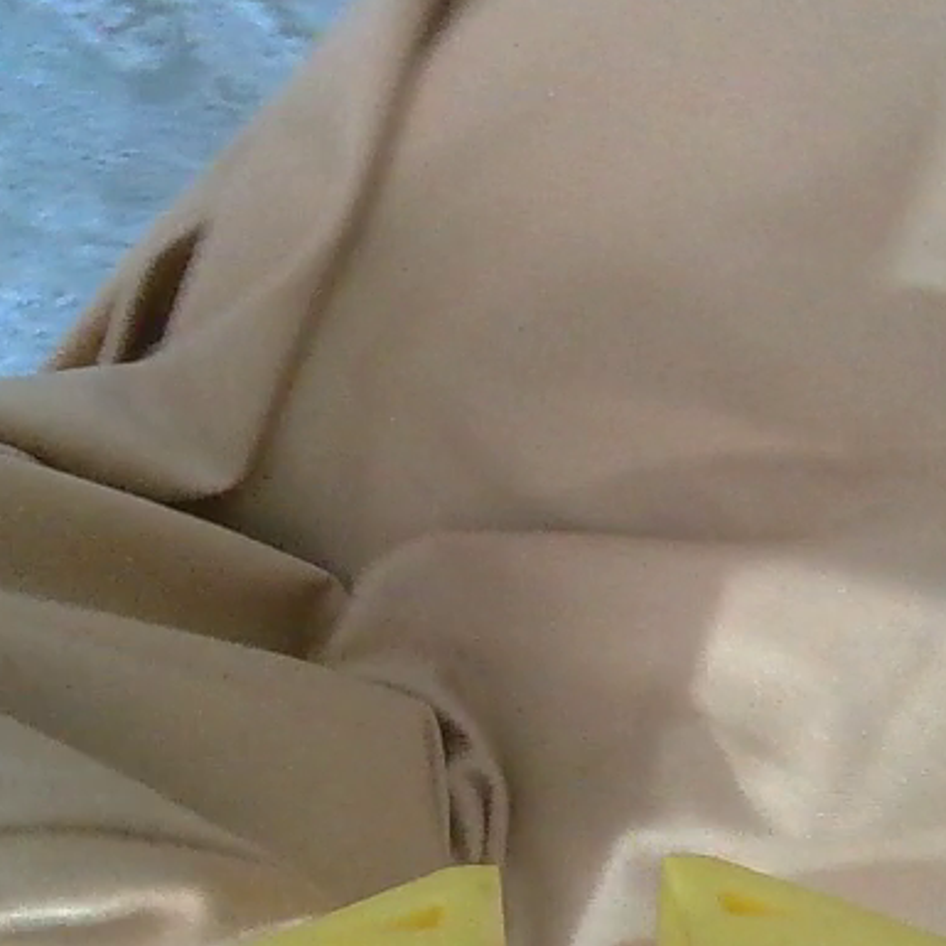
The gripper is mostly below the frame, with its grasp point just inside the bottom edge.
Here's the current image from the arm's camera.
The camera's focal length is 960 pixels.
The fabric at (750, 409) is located 0.086 metres from the end effector's fingertips.
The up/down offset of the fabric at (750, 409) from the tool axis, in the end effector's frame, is 0.026 metres up.
